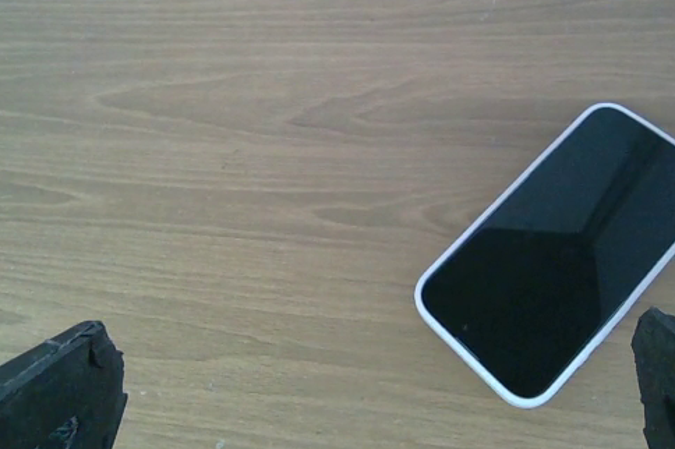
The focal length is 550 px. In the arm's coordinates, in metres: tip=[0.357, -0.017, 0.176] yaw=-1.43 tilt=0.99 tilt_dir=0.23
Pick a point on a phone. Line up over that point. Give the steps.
Phone: pixel (533, 286)
Where the gripper would land: (431, 424)
Gap right in the picture ≈ 0.050 m
Gap up in the picture ≈ 0.056 m
Picture right, in the arm's axes = (cos(yaw), sin(yaw)) = (cos(-1.43), sin(-1.43)) = (0.140, -0.990)
Picture up, in the arm's axes = (-sin(yaw), cos(yaw)) = (0.990, 0.140)
Move = gap right × picture right + gap up × picture up = 0.050 × (0.140, -0.990) + 0.056 × (0.990, 0.140) = (0.062, -0.042) m
Target = tip + move = (0.357, -0.017) + (0.062, -0.042) = (0.419, -0.059) m
Length of the move = √(0.062² + (-0.042)²) = 0.075 m
Lined up before moving (within 0.02 m)? 0.075 ≥ 0.02, so no
